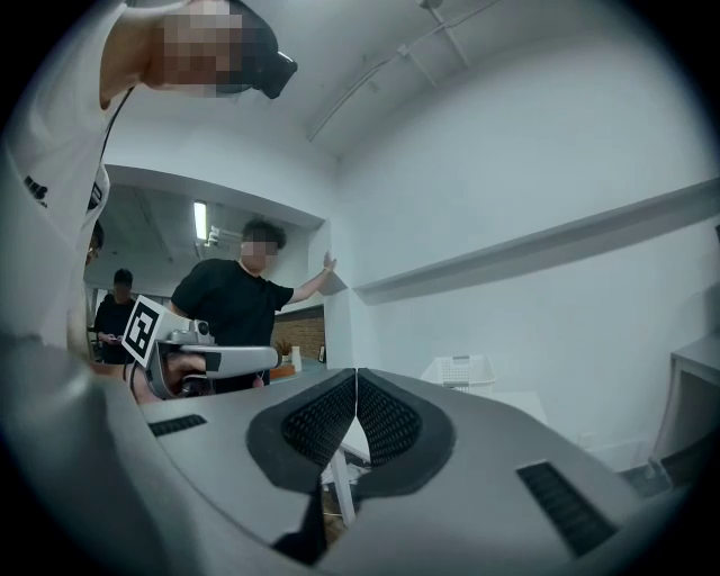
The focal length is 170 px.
What's the camera depth reading for the spot at <419, 374>? ~107.2 cm
Find the depth of the spot at <397, 262>. ~109.9 cm
Can you measure the spot at <389, 352> to the basket at pixel <459, 370>? ~61.3 cm
At what distance from the camera does the basket at pixel <459, 370> appear? ~72.4 cm
Looking at this photo, what's the depth of the spot at <507, 360>? ~69.1 cm
